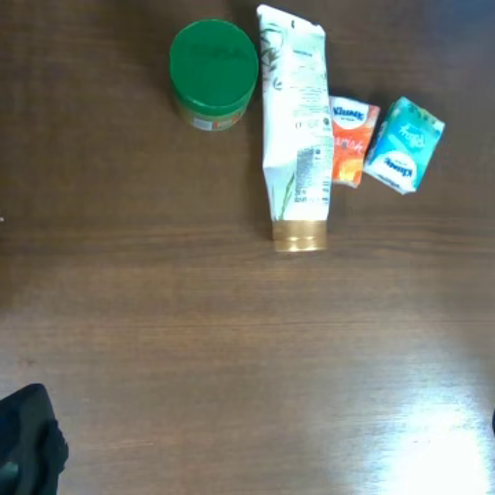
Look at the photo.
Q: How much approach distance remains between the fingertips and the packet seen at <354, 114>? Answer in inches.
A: Along where the gripper points, the separation between its tips and the packet seen at <354, 114> is 13.7 inches.
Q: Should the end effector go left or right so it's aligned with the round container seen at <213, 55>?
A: Aligning the TCP with the round container seen at <213, 55> requires a shift to the left.
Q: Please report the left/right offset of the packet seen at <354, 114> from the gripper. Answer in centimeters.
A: The arm's lateral step to align the jaws with the packet seen at <354, 114> is 6.9 centimeters to the right.
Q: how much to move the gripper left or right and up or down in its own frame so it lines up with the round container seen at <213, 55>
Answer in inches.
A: The alignment correction needed for the round container seen at <213, 55> in the gripper frame is 1.9 inches to the left and 2.2 inches up.
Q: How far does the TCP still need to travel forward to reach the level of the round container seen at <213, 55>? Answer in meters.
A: Only counting the approach direction, the round container seen at <213, 55> is forward of the fingertip plane by 0.286 meters.
